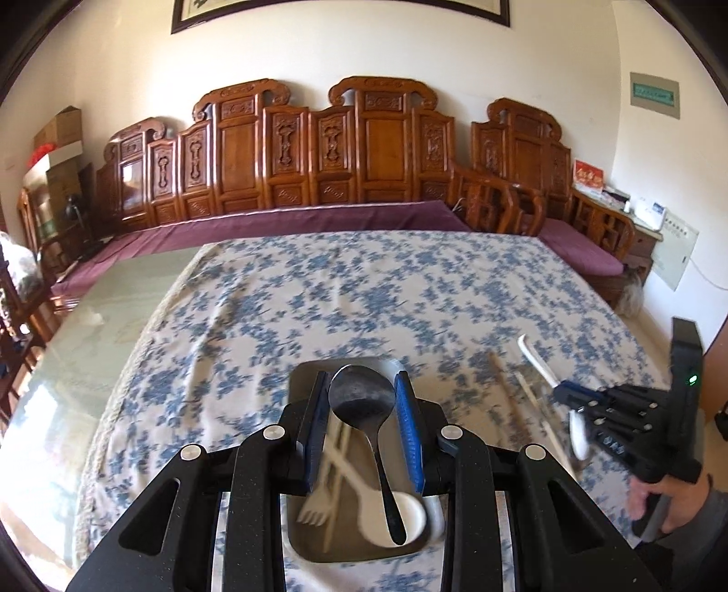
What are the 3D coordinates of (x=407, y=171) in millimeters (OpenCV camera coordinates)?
(209, -659, 1213)

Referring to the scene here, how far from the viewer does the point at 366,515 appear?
0.681 ft

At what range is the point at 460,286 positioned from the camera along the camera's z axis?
1.701ft

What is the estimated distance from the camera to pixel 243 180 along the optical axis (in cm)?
116.8

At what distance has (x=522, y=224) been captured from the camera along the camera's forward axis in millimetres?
909

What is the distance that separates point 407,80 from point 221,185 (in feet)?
3.425

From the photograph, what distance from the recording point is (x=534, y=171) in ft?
3.978

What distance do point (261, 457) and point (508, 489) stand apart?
2.85 inches

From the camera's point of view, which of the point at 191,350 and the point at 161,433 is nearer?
the point at 161,433

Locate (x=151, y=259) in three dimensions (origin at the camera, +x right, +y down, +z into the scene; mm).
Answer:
(-608, -145, 623)

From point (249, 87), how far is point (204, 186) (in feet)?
1.804

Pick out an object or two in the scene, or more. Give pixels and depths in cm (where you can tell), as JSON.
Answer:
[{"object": "dark metal spoon", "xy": [364, 401], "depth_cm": 11.3}, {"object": "white fork", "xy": [313, 512], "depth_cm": 20.6}, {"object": "grey metal tray", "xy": [302, 378], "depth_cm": 29.5}, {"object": "white spoon", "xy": [409, 510]}]

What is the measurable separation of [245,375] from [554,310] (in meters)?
0.560

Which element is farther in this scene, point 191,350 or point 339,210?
point 339,210

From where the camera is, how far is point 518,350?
38.5 cm

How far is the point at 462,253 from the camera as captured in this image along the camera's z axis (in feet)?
2.055

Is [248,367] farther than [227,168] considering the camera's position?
No

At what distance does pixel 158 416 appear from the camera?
0.277 meters
